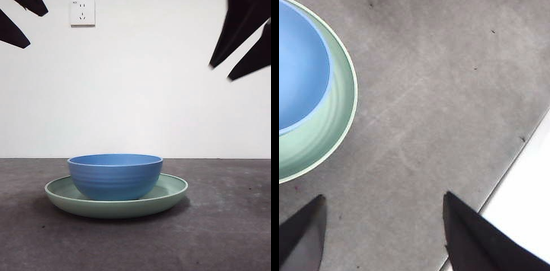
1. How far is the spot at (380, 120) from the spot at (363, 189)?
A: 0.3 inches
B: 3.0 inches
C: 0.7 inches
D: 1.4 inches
B
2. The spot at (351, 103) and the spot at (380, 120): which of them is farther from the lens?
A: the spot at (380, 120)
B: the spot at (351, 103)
A
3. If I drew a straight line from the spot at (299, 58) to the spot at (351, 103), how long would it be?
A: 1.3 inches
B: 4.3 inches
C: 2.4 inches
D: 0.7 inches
C
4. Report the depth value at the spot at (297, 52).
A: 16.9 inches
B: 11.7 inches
B
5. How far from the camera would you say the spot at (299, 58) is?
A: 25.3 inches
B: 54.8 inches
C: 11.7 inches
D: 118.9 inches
C
